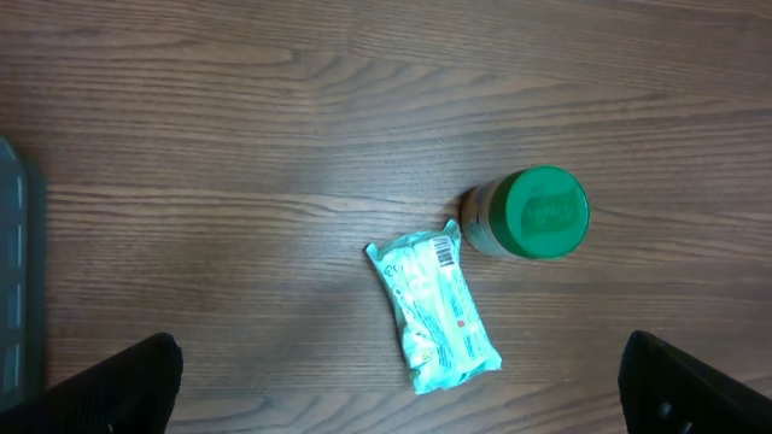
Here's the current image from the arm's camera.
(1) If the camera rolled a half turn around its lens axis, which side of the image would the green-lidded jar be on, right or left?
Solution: Left
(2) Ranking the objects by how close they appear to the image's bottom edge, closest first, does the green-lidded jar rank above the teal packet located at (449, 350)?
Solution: No
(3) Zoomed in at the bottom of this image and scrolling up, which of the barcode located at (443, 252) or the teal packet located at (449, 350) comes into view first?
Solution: The teal packet
